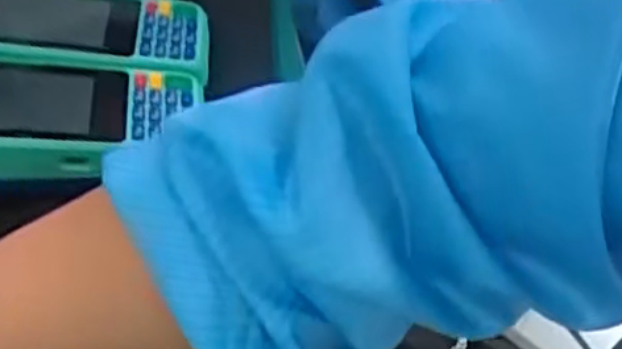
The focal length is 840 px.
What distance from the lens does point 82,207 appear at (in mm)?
342

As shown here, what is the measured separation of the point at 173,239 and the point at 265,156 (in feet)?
0.135

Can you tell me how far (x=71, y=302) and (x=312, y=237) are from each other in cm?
13.7

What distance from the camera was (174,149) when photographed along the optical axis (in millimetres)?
290

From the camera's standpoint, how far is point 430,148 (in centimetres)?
25.9

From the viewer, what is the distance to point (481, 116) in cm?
25.5

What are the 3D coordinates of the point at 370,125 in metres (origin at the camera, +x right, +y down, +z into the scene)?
(0.020, -0.016, 0.270)

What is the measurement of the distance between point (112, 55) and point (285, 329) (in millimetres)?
275

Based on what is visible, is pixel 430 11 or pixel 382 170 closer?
pixel 382 170

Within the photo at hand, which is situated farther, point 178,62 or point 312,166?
point 178,62

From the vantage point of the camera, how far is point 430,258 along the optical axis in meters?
0.286

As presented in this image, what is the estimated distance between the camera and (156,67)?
20.27 inches

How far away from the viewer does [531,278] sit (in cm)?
27.5

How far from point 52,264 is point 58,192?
0.124 metres

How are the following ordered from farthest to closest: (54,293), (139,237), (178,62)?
(178,62) → (54,293) → (139,237)

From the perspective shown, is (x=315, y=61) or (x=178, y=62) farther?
(x=178, y=62)

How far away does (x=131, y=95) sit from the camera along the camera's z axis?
0.489 metres

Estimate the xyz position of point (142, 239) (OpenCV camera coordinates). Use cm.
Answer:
(-5.4, 2.1, 28.8)

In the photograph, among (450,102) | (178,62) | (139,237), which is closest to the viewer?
(450,102)

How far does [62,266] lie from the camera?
352 millimetres

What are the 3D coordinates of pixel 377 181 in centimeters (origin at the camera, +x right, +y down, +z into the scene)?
(2.2, 0.2, 27.5)

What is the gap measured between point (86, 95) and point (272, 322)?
0.821 ft

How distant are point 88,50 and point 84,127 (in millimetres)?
69
